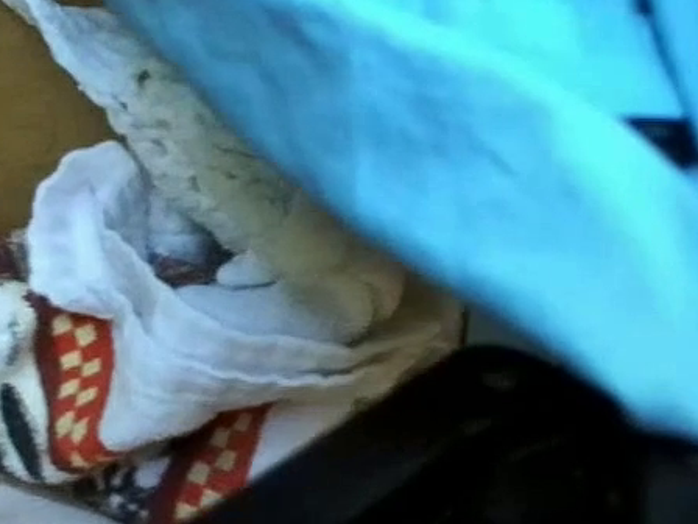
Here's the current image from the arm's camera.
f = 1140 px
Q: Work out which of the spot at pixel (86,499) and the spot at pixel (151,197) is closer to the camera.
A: The spot at pixel (151,197) is closer to the camera.
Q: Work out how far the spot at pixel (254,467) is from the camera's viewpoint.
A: About 15.2 inches from the camera.
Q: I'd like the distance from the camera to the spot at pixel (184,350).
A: Depth: 12.8 inches.
